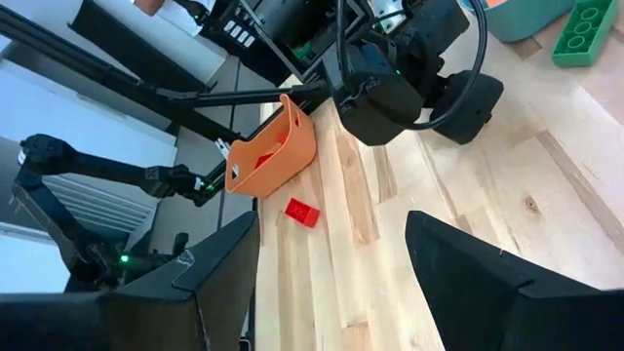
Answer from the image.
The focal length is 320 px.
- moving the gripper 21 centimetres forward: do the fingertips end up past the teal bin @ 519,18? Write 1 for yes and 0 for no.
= 0
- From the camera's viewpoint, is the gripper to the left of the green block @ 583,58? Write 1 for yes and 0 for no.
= 1
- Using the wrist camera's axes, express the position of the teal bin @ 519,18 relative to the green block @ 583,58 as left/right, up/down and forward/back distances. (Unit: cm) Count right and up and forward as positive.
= [-3.8, 5.7, 3.7]
